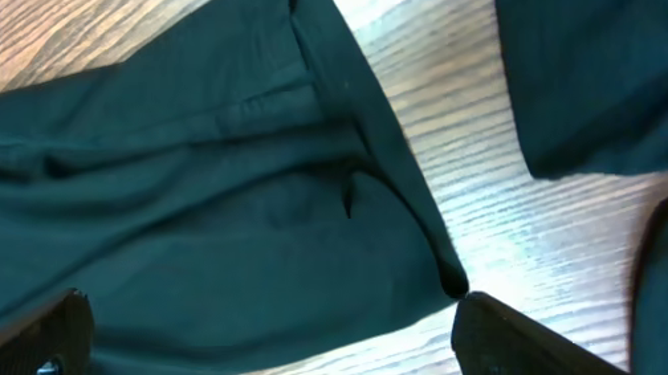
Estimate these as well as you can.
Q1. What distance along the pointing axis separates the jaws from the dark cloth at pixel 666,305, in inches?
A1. Roughly 4.1in.

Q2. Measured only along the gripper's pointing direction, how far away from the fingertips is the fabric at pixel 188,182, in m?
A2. Roughly 0.173m.

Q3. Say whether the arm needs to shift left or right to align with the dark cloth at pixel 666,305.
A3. Right.

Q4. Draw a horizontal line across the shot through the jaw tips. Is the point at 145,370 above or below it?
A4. Below.

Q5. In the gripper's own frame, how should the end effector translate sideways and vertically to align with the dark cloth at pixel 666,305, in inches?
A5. Right 8.3in, down 3.8in.

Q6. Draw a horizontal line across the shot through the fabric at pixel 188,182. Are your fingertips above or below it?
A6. Below.

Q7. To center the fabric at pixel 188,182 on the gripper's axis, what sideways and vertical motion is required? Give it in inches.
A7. Left 2.1in, down 2.3in.

